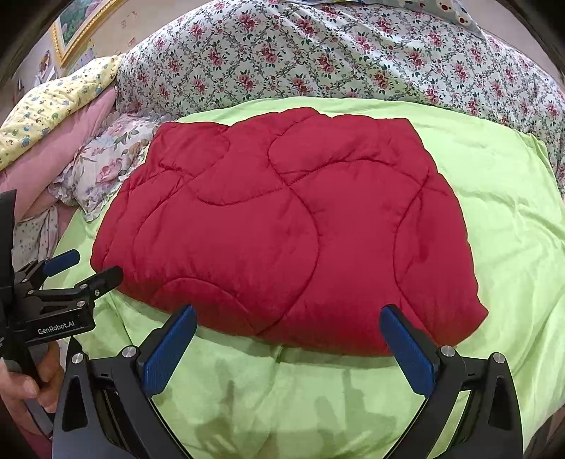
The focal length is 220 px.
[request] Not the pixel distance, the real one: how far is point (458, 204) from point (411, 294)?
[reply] 0.119 meters
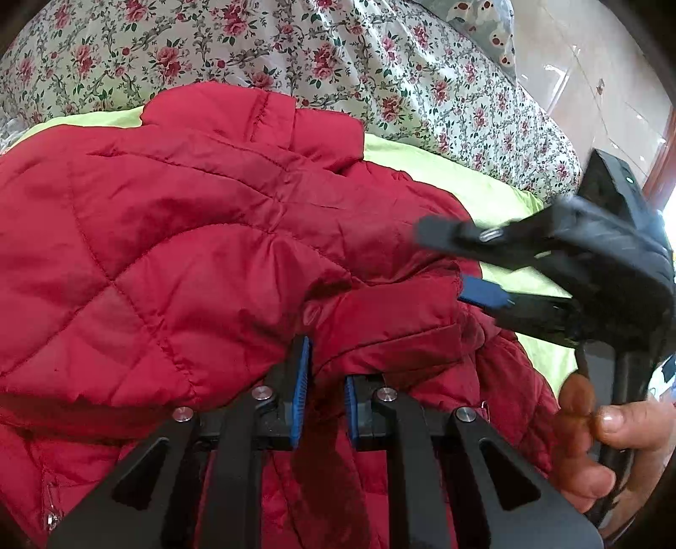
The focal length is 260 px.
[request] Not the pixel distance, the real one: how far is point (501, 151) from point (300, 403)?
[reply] 0.733 meters
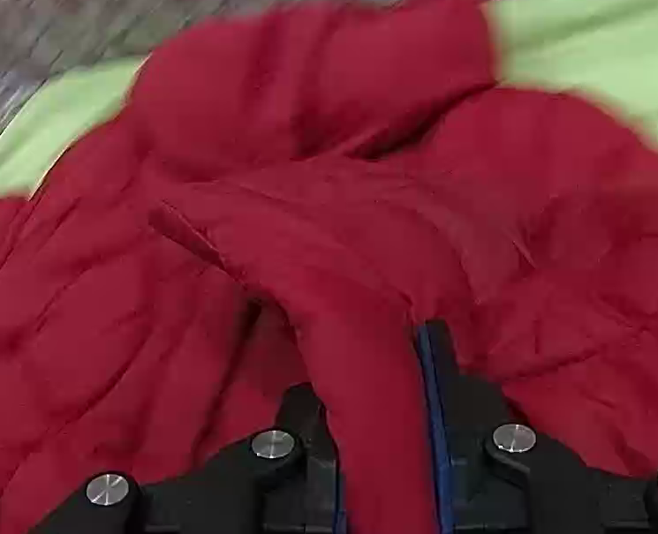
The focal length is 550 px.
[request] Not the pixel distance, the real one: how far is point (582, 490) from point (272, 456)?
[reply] 0.045 meters
